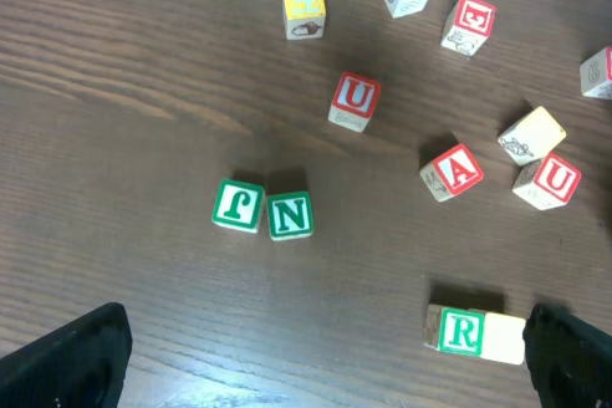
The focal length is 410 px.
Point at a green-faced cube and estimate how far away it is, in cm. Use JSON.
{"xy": [239, 198], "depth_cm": 27.3}
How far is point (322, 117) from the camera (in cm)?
32.3
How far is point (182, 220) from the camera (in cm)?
29.7
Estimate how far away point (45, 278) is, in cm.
28.0
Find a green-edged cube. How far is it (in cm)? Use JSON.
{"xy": [454, 326], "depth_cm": 27.0}
